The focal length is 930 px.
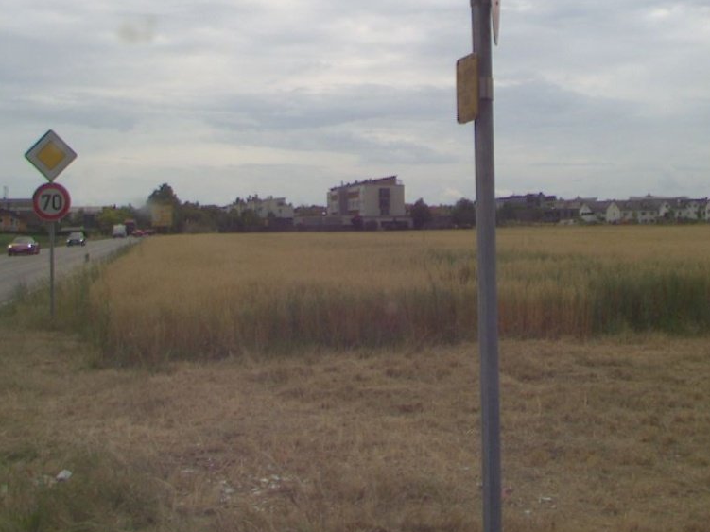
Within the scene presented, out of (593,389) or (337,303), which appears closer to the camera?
(593,389)

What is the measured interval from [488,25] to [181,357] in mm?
9261

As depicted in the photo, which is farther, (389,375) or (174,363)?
(174,363)

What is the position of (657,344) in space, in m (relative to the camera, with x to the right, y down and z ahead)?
(3.97, 0.98, 12.19)

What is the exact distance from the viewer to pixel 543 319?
1304cm

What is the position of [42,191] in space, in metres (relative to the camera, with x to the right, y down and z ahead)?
(-5.02, -1.15, 14.89)

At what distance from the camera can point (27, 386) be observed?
9176mm

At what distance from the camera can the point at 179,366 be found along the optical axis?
10.8m

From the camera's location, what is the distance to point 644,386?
370 inches

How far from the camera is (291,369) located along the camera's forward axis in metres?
9.72

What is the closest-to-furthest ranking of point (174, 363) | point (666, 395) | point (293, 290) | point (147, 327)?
point (666, 395), point (174, 363), point (147, 327), point (293, 290)

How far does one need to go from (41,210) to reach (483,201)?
13.2 meters

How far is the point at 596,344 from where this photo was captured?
484 inches

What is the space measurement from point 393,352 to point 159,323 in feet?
10.2

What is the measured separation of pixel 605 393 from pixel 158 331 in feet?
18.4

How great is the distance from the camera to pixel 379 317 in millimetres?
12829

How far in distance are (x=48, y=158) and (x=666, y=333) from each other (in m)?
9.87

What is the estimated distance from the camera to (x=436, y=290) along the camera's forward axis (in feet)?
42.6

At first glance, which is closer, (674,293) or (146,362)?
(146,362)

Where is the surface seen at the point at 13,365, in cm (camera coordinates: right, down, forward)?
(-385, 108, 1059)

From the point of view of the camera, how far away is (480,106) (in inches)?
111

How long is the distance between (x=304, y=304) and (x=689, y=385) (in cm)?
523

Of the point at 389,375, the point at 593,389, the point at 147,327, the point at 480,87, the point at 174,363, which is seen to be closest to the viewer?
the point at 480,87
